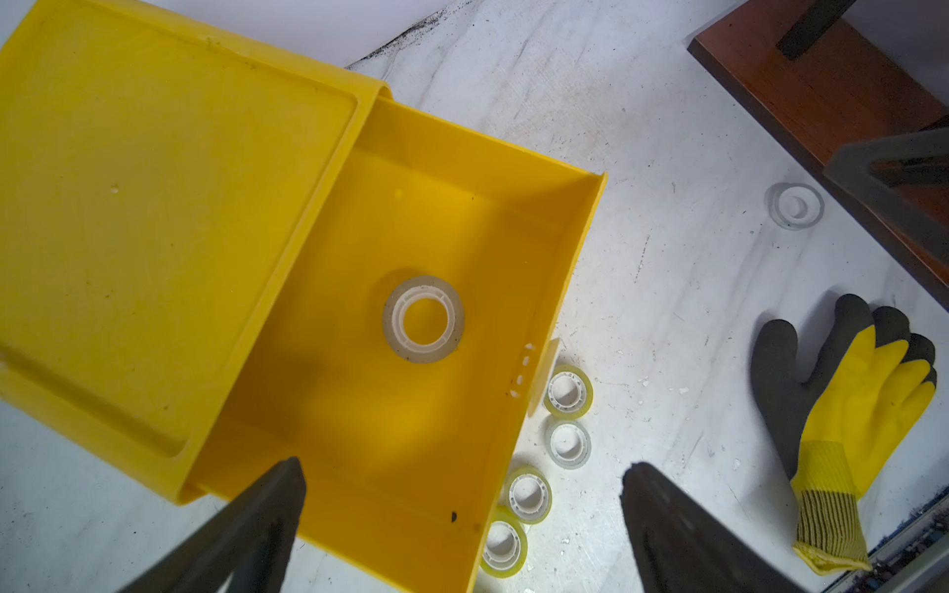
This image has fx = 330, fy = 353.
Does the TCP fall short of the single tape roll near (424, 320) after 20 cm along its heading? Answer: no
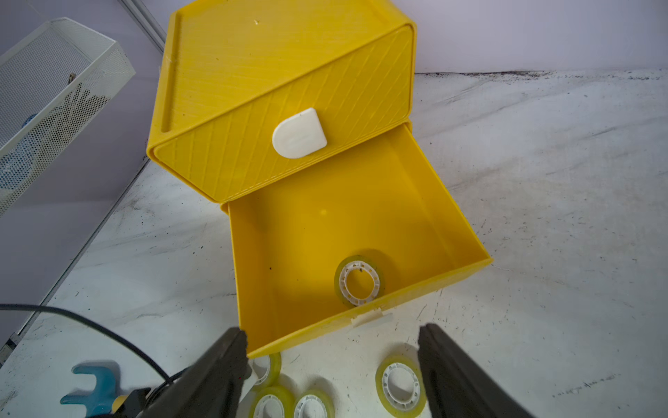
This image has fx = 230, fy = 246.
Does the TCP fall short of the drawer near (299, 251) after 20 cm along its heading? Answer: no
